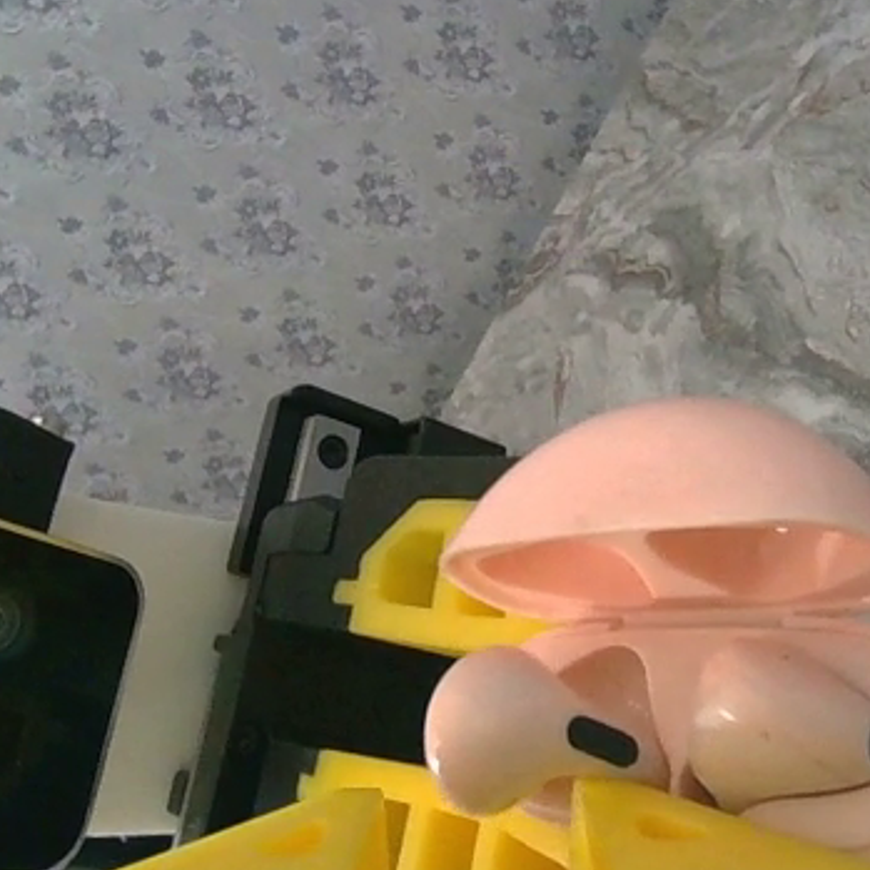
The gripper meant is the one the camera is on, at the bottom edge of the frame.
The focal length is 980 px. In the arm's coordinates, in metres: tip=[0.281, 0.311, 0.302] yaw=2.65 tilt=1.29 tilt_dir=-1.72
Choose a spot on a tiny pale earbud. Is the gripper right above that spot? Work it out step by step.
Tiny pale earbud: pixel (783, 731)
Going straight down, the gripper lands at: (496, 832)
Offset right in the image ≈ 0.028 m
Offset up in the image ≈ 0.003 m
Image right, in the arm's axes = (cos(yaw), sin(yaw)) = (cos(2.65), sin(2.65)) = (-0.882, 0.472)
Image up, in the arm's axes = (-sin(yaw), cos(yaw)) = (-0.472, -0.882)
Move = offset right × image right + offset up × image up = 0.028 × (-0.882, 0.472) + 0.003 × (-0.472, -0.882) = (-0.026, 0.011) m
Goal = tip + move = (0.281, 0.311) + (-0.026, 0.011) = (0.255, 0.322) m
Distance to move = √((-0.026)² + 0.011²) = 0.028 m
Lined up (within 0.02 m)? 0.028 ≥ 0.02, so no
